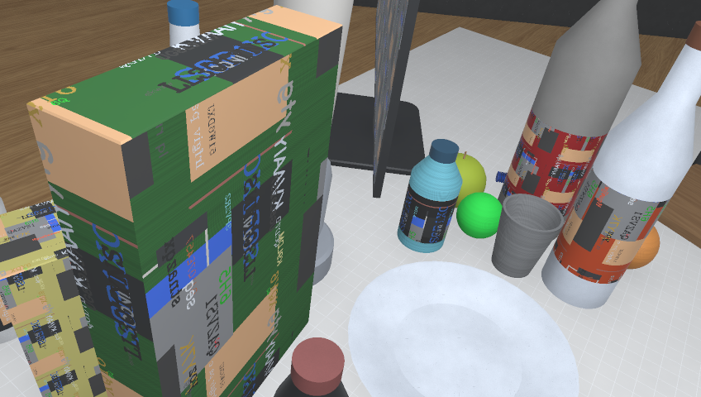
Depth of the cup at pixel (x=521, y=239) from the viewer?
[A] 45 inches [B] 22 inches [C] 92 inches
B
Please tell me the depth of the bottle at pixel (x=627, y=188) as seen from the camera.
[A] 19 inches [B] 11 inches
A
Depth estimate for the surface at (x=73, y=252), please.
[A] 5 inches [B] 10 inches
B
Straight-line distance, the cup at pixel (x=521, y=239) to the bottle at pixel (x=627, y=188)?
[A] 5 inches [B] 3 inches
A
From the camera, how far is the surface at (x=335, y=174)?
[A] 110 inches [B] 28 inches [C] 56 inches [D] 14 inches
B
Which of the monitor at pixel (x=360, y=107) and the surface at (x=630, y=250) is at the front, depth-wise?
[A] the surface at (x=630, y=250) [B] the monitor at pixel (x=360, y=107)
A
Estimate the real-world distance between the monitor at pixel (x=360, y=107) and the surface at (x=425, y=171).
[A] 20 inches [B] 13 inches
B
